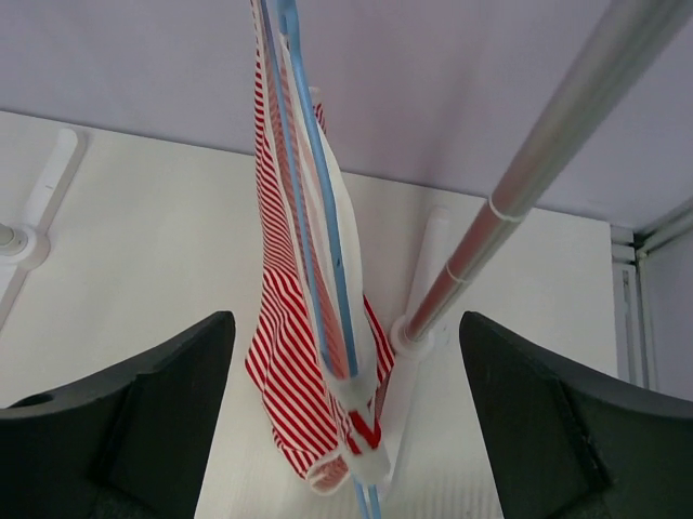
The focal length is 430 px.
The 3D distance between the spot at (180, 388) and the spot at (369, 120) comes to 0.464 m.
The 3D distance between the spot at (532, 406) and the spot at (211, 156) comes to 0.612 m.
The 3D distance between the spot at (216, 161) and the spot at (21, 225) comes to 0.260 m.
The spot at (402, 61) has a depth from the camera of 0.424 m.
